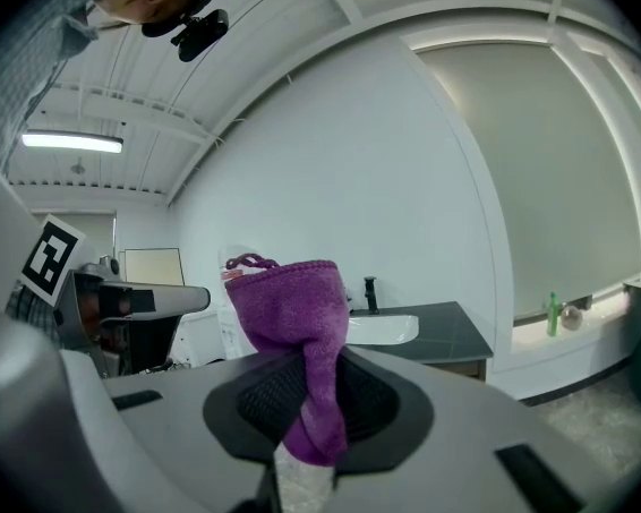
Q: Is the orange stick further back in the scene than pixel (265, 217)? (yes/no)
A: I don't see any orange stick in this image.
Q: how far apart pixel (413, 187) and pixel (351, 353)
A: As the crow flies, pixel (413, 187) to pixel (351, 353) is 91.9cm.
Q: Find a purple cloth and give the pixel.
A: (290, 323)
